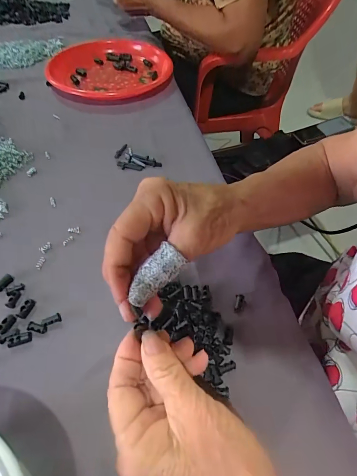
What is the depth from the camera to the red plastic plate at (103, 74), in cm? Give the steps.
Edges: (45, 76), (172, 66)
Actual size across the line of sight ≈ 24.7 cm
Size in pixels = √((172 − 45)² + (76 − 66)²) = 127 px
Focal length ≈ 310 px
Distance = focal length × actual size / size in pixels = 310 × 24.7 / 127 = 60.3 cm
